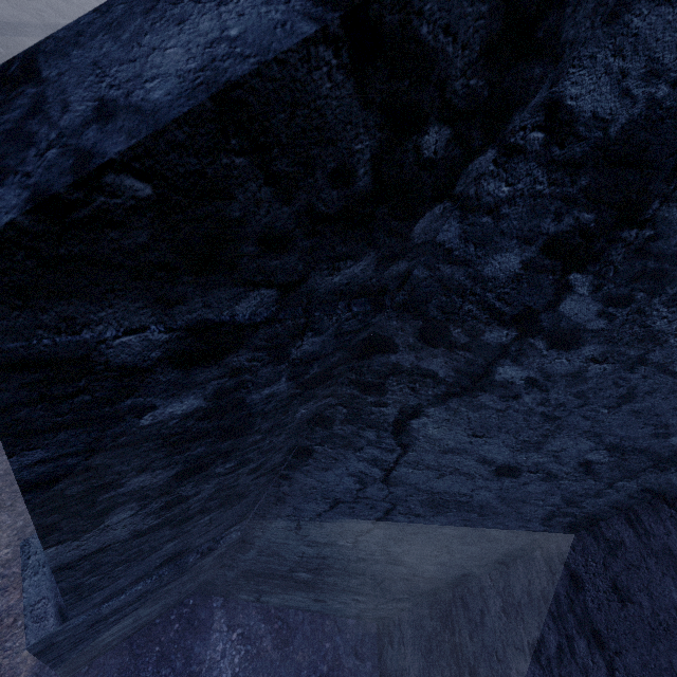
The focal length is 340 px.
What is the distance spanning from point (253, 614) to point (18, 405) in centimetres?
484

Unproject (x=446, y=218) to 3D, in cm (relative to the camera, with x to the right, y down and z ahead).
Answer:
(37, -41, 117)

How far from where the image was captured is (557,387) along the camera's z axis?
1.68 m

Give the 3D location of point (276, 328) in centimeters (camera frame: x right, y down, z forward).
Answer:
(-20, -3, 108)

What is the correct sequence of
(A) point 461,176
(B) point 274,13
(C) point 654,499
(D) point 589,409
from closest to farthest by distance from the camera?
(B) point 274,13, (A) point 461,176, (D) point 589,409, (C) point 654,499

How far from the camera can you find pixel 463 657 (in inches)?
130

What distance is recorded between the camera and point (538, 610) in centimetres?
279

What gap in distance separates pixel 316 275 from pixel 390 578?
3.76 meters

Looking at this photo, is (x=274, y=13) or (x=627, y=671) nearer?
(x=274, y=13)

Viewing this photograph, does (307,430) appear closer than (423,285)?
No

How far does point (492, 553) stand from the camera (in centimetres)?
304

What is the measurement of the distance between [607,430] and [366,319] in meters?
1.59

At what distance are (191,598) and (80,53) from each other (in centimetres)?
525

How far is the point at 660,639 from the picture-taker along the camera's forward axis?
2072 mm

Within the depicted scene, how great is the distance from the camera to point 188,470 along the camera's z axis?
1.46 metres

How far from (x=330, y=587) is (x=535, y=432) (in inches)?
127

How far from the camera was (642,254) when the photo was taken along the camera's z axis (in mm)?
1224

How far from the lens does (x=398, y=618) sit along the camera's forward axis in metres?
4.36

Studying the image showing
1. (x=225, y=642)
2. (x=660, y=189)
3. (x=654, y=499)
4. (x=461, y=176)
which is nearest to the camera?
(x=461, y=176)

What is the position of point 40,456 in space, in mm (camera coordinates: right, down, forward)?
(-811, 321, 922)

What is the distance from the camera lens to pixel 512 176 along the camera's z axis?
106 centimetres

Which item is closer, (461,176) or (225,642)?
(461,176)

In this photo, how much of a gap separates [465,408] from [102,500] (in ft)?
5.46
